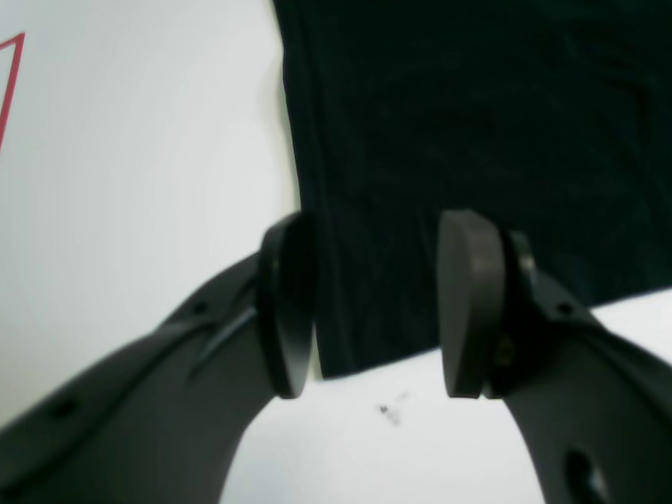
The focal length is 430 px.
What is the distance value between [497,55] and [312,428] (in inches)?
9.93

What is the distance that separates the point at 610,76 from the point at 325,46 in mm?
196

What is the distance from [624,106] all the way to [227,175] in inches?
10.09

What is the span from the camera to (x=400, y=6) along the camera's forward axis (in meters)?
0.318

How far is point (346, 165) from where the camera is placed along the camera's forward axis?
0.282 m

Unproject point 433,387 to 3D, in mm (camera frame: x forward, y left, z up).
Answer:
(212, -49, -68)

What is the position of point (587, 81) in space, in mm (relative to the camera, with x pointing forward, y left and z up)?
(245, -151, 102)

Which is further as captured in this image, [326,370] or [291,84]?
[291,84]

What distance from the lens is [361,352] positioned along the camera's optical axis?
0.757ft

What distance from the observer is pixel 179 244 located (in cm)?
30.7

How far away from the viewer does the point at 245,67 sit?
354mm

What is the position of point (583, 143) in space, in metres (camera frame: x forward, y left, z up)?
(0.234, -0.142, 0.062)

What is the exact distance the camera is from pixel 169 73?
0.385m

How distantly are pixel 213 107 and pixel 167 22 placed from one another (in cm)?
12.9

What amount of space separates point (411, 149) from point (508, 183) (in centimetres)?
6.4

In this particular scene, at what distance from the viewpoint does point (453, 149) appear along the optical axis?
260mm

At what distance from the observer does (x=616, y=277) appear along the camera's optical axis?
0.665 ft

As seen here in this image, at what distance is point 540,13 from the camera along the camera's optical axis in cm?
27.1

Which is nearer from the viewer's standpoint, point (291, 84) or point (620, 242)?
point (620, 242)

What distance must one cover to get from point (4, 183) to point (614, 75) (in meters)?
0.475

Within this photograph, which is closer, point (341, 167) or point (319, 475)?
point (319, 475)
